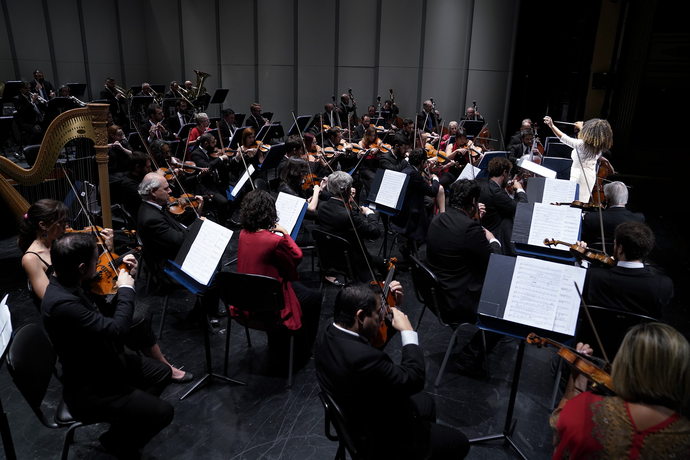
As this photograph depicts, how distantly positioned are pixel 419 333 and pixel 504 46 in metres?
9.85

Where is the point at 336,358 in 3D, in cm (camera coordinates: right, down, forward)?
(-3, 55, 198)

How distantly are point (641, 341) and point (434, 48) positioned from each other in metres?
11.6

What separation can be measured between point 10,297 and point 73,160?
2.34 metres

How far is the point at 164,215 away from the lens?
3859mm

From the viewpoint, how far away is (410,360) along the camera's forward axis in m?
2.11

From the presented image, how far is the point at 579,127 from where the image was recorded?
18.2 ft

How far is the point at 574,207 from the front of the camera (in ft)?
13.3

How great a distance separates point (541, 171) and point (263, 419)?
12.4 feet

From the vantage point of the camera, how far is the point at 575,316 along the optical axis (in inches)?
95.2

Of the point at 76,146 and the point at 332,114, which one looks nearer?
the point at 76,146

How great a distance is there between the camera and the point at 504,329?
9.09ft

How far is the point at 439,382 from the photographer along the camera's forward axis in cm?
346

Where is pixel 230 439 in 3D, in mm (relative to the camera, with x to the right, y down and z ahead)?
(-716, 1306, 2891)

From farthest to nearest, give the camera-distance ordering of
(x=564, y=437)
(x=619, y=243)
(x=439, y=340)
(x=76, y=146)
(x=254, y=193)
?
(x=76, y=146), (x=439, y=340), (x=254, y=193), (x=619, y=243), (x=564, y=437)

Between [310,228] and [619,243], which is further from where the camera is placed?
[310,228]

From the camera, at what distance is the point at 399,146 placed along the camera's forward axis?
5.99 m

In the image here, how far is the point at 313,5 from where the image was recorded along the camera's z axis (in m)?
12.3

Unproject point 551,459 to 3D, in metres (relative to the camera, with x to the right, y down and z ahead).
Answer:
(1.25, 1.39, 2.81)

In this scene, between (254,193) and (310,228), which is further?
(310,228)

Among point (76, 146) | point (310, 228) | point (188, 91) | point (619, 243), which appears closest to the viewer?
point (619, 243)

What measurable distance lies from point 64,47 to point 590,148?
13185 millimetres

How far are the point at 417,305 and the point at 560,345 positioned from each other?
2658 mm
